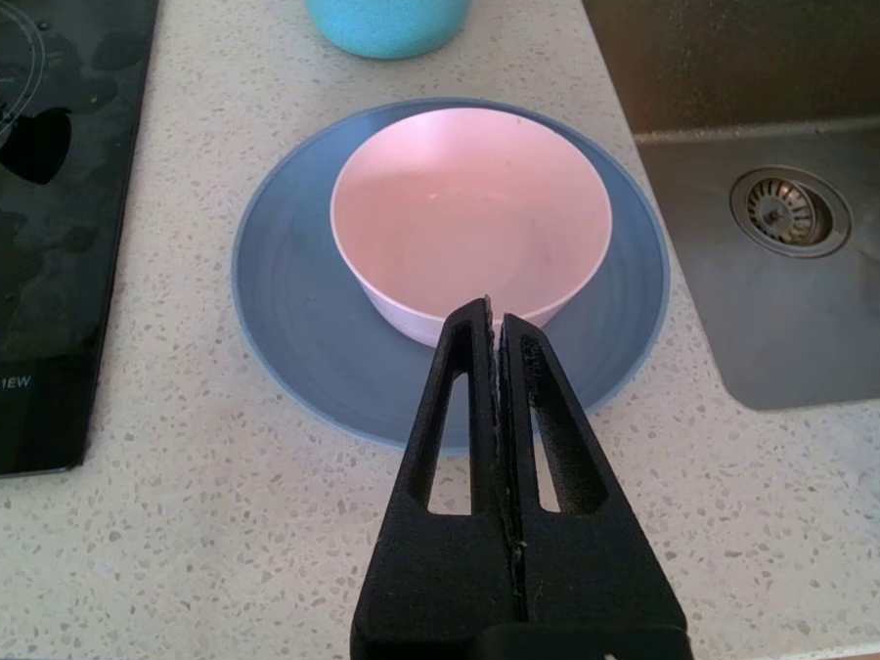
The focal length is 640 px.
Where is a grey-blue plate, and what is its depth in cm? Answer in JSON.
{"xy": [289, 314], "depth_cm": 28.8}
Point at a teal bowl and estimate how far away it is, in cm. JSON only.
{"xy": [386, 22], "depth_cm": 36.8}
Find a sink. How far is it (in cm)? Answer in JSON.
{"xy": [875, 314], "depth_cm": 57.3}
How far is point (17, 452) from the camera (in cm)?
26.8
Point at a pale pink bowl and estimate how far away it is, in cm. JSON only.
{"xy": [472, 212], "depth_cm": 31.9}
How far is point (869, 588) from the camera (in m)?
0.249
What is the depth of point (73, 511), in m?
0.262
